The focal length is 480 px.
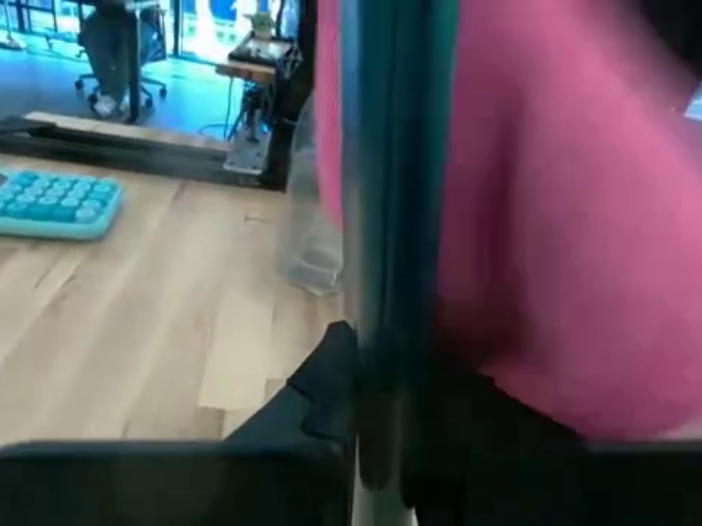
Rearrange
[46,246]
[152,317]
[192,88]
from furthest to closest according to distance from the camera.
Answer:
[192,88], [46,246], [152,317]

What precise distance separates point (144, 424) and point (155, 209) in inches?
11.82

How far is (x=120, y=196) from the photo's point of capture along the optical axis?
499 millimetres

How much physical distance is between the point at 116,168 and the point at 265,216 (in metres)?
0.214

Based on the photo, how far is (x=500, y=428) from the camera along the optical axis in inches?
2.45

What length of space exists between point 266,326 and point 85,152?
388 millimetres

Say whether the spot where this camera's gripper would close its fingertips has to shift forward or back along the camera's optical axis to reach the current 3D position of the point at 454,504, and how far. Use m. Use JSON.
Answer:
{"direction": "back", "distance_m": 0.042}

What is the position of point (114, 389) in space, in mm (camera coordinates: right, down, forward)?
(-156, 84, 305)

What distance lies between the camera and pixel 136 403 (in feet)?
0.980

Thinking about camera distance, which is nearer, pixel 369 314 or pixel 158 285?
pixel 369 314

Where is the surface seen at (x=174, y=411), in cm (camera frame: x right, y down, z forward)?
(-11.4, 9.6, 30.0)

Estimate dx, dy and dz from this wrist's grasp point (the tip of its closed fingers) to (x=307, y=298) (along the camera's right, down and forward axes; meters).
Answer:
(-0.046, 0.013, 0.327)

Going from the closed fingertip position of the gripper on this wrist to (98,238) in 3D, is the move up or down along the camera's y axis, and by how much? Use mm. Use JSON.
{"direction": "up", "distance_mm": 43}

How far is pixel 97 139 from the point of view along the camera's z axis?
628mm

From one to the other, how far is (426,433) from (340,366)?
18 mm

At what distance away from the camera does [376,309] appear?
8.0 cm

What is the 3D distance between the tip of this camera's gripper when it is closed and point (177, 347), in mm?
279

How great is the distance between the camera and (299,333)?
39.1 cm

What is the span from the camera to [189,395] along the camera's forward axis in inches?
12.37

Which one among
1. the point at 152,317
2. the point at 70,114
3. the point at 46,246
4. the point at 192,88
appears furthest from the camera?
the point at 192,88

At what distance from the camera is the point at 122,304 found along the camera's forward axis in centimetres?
37.8

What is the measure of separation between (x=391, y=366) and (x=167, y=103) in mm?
3535

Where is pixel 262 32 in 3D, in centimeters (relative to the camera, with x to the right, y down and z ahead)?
(-45.6, -118.2, 241.1)

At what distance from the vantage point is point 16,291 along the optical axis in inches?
14.40

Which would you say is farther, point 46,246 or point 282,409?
point 46,246

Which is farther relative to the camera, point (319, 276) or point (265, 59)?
point (265, 59)
